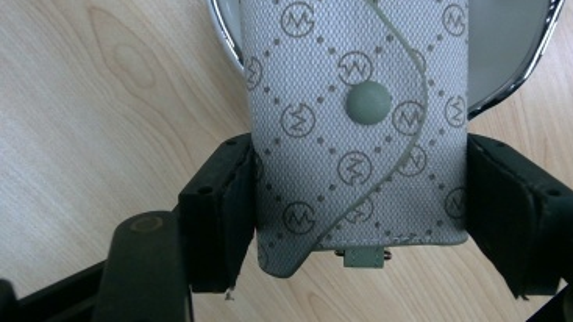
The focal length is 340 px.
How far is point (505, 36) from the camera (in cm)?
12.9
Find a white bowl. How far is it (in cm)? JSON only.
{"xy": [516, 39], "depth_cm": 12.6}
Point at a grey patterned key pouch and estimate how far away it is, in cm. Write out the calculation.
Location: (355, 28)
Endpoints: (252, 111), (466, 111)
Size in the image = 466 - 252 = 214 px
Actual size ≈ 5.3 cm
Distance = focal length × actual size / size in the image = 340 × 5.3 / 214 = 8.4 cm
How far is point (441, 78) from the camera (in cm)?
8.1
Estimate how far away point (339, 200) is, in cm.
8.5
